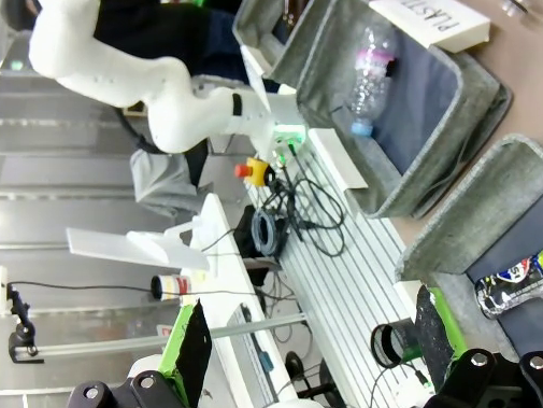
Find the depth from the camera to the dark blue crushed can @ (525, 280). 334 mm
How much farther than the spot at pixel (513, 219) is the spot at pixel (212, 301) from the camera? 862 mm
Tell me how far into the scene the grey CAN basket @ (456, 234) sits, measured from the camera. 415 mm
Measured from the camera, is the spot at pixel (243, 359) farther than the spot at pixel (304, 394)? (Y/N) Y
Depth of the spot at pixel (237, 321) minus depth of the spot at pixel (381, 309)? 327 mm
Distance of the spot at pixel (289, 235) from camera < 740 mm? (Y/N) N
